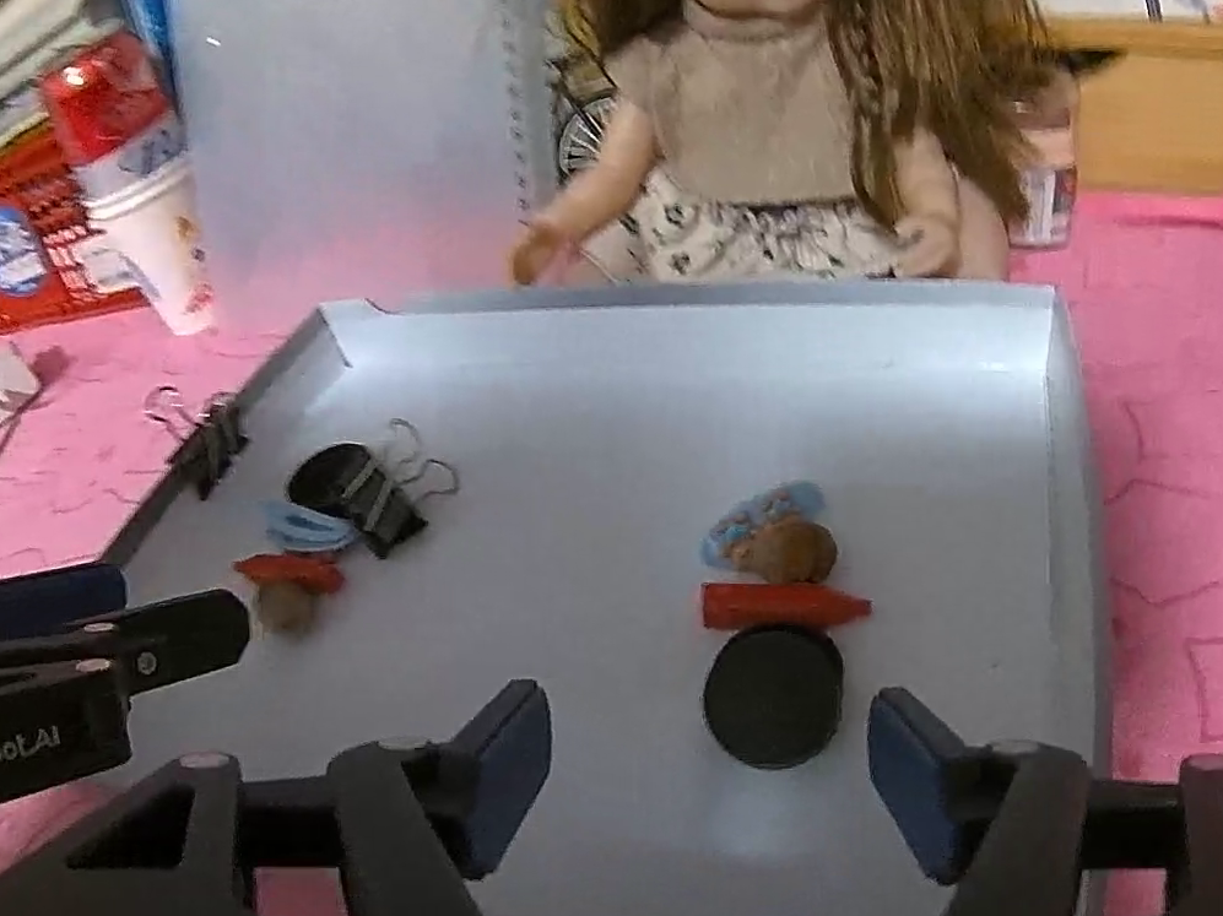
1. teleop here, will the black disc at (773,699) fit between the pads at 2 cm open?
No
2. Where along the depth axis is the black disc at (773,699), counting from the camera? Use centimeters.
Roughly 21.6 cm
